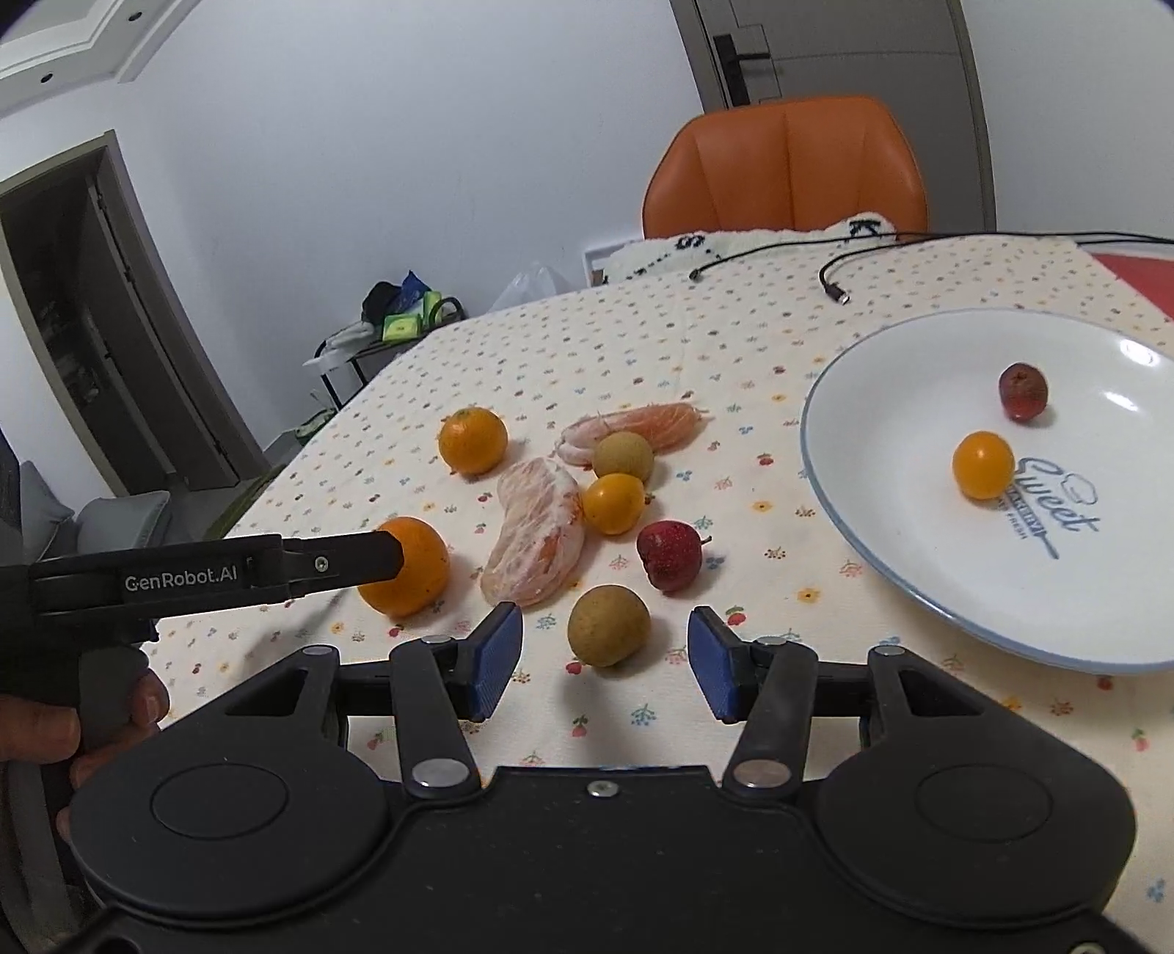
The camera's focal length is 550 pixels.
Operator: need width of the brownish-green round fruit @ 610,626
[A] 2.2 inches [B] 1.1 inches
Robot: [B]
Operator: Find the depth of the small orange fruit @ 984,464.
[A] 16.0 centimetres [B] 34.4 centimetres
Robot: [A]
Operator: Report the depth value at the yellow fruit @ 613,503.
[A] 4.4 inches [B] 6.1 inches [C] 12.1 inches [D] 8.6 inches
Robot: [D]
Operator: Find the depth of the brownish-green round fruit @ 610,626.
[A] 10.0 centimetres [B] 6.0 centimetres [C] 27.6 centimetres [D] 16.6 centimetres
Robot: [D]
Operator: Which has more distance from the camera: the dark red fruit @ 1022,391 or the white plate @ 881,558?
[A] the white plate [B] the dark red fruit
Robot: [B]
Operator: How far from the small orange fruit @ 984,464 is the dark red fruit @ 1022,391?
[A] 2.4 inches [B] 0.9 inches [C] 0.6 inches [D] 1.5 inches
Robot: [A]
